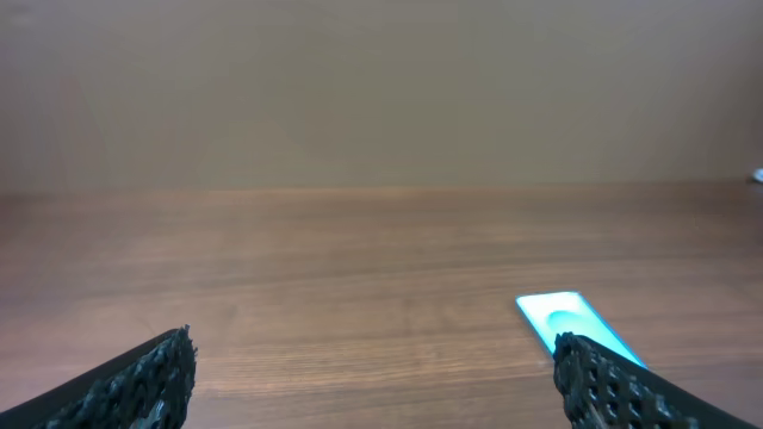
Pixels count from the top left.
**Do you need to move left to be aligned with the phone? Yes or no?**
No.

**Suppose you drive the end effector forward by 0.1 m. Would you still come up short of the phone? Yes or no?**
Yes.

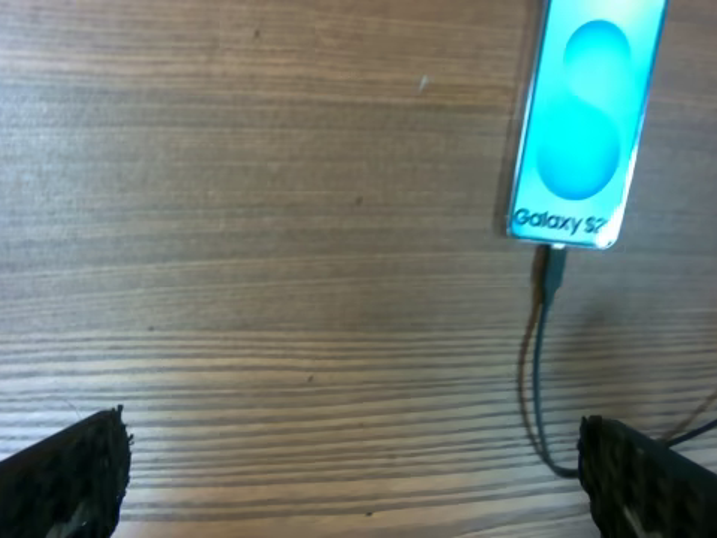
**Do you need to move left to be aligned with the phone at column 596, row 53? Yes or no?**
No.

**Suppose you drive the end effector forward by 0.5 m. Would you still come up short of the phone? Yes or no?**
No.

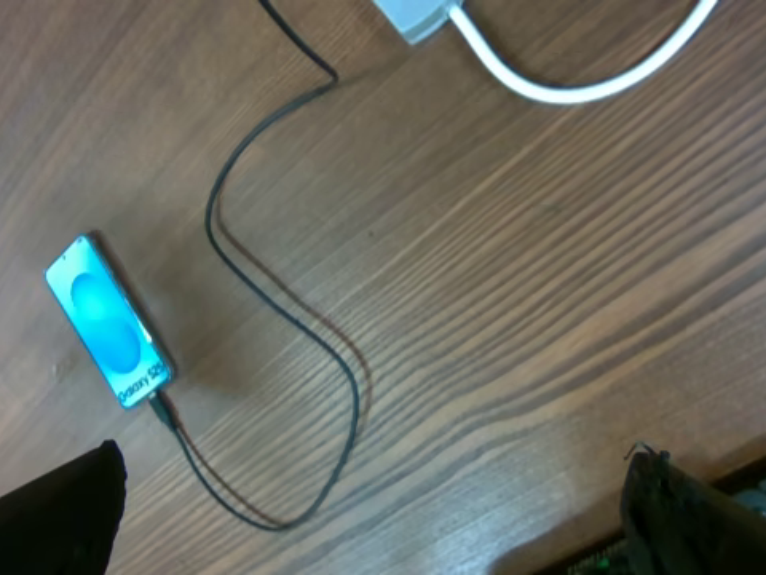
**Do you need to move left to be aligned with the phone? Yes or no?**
Yes.

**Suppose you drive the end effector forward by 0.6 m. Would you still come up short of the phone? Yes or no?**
No.

